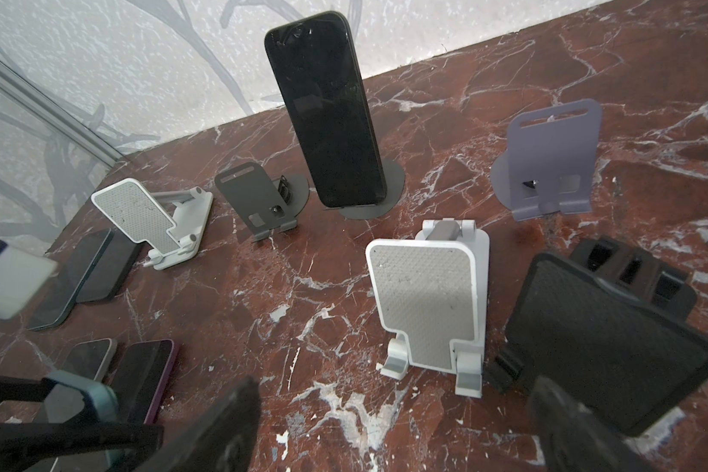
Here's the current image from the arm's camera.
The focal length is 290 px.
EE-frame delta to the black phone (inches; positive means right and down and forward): [-2.0, -2.4, +7.6]
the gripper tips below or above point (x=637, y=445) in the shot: above
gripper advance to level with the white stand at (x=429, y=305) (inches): 3.1
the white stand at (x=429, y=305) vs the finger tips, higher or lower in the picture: higher
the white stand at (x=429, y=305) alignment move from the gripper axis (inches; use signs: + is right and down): [+1.0, +1.4]
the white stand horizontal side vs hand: right
